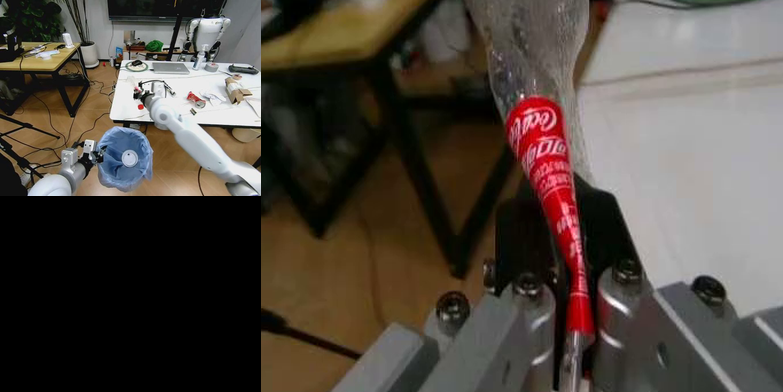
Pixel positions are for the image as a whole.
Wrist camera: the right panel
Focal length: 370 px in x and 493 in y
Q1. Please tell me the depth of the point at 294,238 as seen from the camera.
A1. 185.0 cm from the camera.

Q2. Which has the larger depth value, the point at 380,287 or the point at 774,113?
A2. Probably the point at 380,287.

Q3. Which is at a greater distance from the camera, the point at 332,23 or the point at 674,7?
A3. Farther: the point at 332,23

